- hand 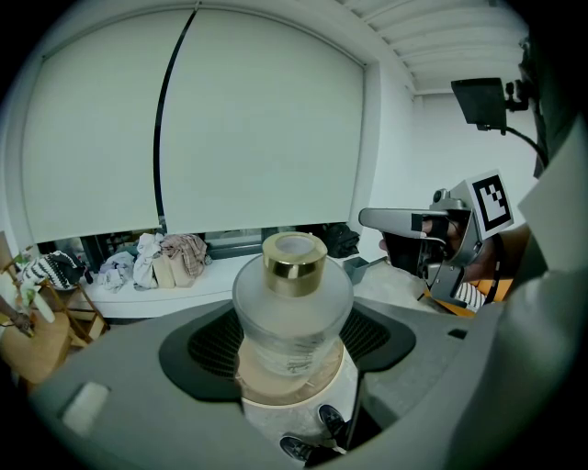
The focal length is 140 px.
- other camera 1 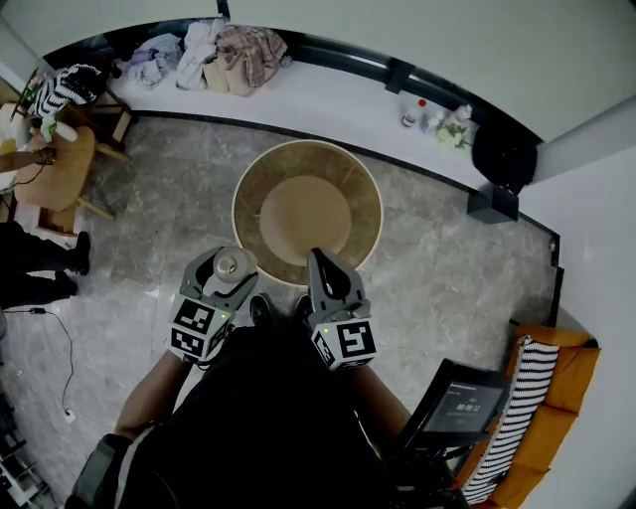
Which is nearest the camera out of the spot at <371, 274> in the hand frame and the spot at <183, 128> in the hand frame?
spot at <183, 128> in the hand frame

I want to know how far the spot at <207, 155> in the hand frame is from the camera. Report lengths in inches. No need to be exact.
29

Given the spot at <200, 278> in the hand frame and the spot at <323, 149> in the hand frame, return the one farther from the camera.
spot at <323, 149> in the hand frame

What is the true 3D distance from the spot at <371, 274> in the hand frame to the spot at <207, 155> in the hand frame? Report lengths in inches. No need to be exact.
87

